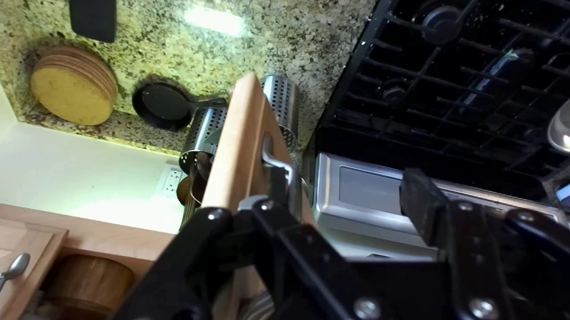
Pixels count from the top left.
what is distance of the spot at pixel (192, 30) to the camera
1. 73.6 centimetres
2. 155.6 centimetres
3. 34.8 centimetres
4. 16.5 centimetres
1.
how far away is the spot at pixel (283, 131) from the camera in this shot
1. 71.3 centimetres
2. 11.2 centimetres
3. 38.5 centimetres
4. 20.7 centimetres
1.
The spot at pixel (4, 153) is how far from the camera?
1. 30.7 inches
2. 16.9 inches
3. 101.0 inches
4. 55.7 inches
1.
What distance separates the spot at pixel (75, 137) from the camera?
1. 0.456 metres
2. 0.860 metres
2.
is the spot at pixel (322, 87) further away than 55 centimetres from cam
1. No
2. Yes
2.
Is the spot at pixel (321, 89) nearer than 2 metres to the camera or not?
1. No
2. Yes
2.
